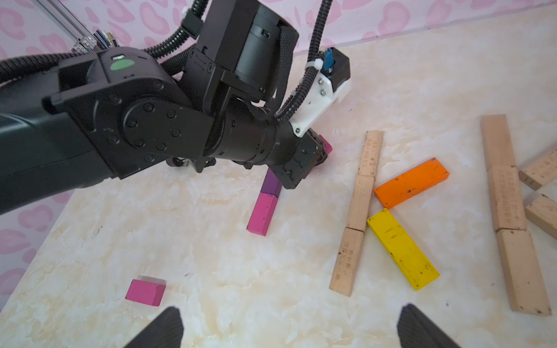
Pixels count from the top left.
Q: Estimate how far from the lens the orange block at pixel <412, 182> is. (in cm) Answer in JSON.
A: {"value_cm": 30.7}
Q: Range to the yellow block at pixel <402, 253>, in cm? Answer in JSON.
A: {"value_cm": 26.9}
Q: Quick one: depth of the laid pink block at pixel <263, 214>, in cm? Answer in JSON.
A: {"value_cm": 36.3}
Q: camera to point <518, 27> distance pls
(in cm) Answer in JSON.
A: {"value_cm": 38.1}
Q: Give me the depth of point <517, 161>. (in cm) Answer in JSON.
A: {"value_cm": 28.6}
